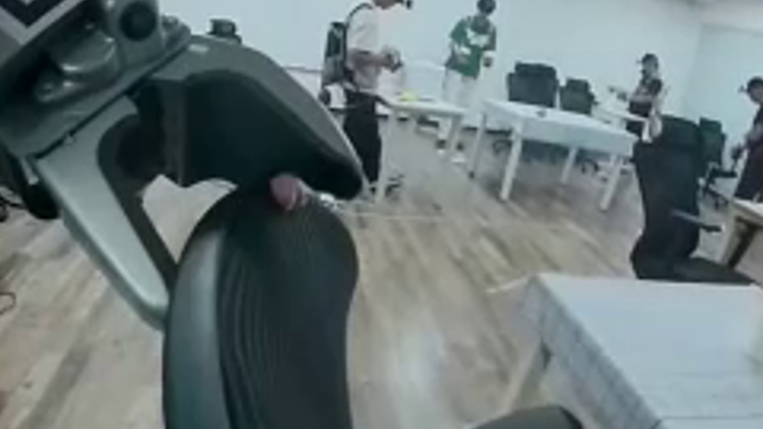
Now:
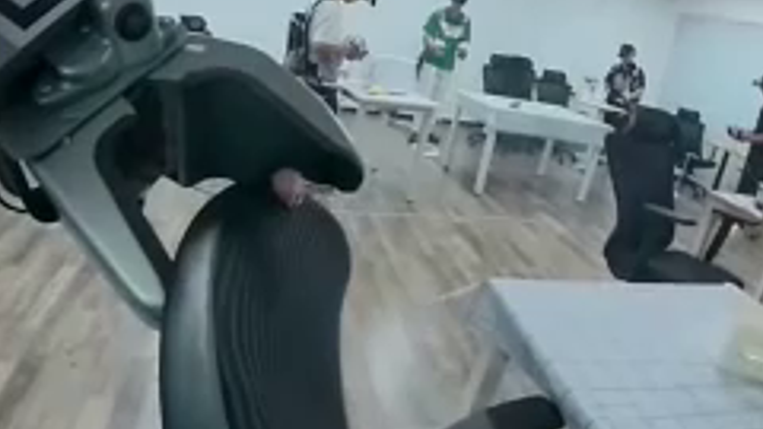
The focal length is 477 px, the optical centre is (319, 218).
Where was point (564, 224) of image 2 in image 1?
[588, 230]
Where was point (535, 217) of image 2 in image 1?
[559, 224]
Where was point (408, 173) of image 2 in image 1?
[434, 178]
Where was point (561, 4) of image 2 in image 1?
[585, 14]
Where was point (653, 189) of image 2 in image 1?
[678, 196]
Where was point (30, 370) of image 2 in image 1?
[78, 360]
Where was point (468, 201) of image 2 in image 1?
[494, 207]
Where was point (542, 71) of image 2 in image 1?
[565, 80]
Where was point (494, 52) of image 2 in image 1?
[519, 60]
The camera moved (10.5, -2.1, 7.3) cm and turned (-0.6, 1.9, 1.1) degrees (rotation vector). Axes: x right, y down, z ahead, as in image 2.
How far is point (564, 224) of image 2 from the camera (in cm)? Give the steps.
In image 1: (588, 230)
Lens distortion: too large to triangulate
Depth ≈ 350.0 cm
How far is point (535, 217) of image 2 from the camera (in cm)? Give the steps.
In image 1: (559, 224)
Lens distortion: too large to triangulate
Depth ≈ 357.6 cm
